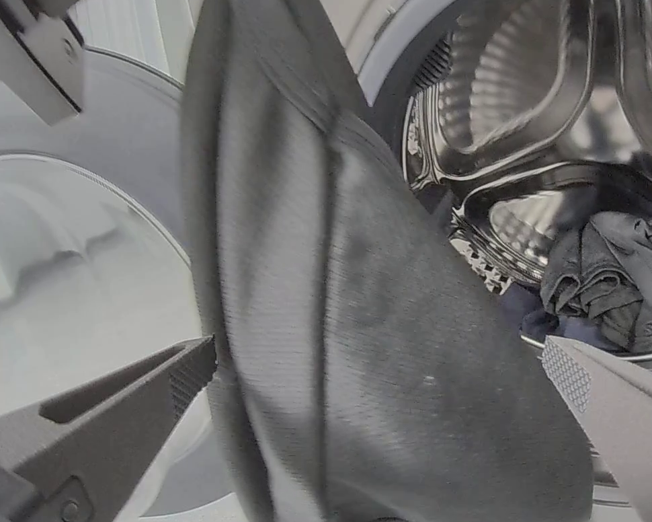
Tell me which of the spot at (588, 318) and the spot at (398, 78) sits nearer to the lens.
spot at (398, 78)
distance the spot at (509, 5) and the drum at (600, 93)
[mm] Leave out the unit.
162
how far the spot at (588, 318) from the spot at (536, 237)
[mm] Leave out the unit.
205
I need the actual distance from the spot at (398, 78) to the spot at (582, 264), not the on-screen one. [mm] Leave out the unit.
254
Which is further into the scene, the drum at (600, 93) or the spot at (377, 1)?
drum at (600, 93)
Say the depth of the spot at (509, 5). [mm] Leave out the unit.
316
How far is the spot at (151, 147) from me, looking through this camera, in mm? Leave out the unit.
219
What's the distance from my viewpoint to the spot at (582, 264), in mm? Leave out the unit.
283
